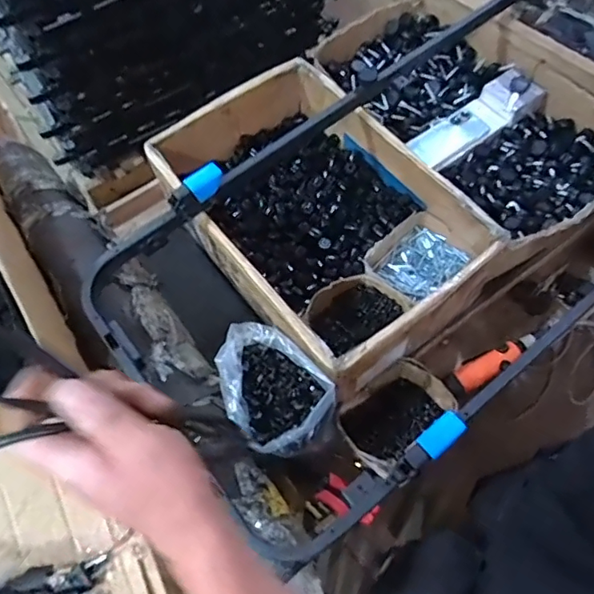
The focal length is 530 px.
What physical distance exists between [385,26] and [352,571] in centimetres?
121.4

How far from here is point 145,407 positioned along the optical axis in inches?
15.23

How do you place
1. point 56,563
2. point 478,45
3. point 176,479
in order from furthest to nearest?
point 478,45 → point 56,563 → point 176,479

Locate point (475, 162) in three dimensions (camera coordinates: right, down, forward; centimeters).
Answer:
(33.4, -25.1, 99.0)

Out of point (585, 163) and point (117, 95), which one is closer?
point (585, 163)

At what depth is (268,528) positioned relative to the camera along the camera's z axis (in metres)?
0.622

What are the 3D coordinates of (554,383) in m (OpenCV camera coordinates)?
(0.693, 0.232, 1.429)

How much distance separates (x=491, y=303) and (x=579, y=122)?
38.9 centimetres

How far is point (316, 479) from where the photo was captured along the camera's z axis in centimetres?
85.5

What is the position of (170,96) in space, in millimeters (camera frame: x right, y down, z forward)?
(-485, -772, 2044)

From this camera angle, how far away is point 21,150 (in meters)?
0.925

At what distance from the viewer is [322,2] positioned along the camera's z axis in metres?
1.924

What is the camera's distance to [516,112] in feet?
3.369

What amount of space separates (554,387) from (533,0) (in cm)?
94.4

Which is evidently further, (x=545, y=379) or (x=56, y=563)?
(x=545, y=379)

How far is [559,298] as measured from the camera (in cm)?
98.1

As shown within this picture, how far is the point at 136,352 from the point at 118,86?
5.053ft

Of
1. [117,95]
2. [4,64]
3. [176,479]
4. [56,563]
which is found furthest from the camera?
[4,64]

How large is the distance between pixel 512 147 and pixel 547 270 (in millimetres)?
243

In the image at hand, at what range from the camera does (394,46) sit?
1156 mm

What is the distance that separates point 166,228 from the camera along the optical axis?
788 mm

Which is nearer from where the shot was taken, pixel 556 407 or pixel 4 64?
pixel 556 407

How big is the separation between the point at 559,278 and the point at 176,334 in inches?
28.24
